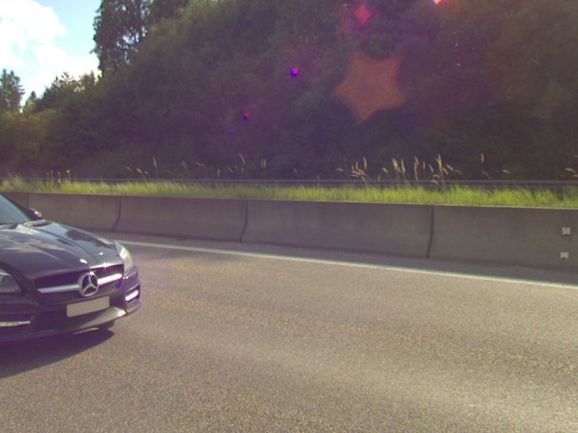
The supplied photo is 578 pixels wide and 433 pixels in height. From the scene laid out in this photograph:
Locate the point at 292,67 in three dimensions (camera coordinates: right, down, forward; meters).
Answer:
(0.18, -7.97, 35.20)

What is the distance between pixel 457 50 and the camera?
30338 millimetres

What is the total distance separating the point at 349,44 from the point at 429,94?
523cm

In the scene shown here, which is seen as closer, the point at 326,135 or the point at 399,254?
the point at 399,254

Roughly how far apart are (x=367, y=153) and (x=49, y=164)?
2909cm

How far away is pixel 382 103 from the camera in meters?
32.3

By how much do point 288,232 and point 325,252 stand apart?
39.4 inches

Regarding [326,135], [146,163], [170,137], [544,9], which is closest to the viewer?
[544,9]

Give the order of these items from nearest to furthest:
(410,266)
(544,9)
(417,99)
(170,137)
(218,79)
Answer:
(410,266)
(544,9)
(417,99)
(218,79)
(170,137)

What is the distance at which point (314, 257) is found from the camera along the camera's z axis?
1041 cm

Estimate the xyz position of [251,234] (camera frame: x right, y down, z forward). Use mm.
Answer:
(-727, 321, 12000)

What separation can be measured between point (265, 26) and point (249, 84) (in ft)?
17.0

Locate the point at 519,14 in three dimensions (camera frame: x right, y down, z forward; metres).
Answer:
(9.42, -8.22, 27.91)

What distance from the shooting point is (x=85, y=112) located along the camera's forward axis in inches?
1972

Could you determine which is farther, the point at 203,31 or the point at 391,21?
the point at 203,31

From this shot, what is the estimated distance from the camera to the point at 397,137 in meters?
34.4

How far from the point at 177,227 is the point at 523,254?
6.43m

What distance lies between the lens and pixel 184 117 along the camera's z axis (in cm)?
3961

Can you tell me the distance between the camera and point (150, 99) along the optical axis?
146 feet

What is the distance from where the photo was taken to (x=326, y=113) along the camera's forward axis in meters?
38.9

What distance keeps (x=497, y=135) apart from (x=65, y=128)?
3238 centimetres

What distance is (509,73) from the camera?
1141 inches

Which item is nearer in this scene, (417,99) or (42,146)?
(417,99)
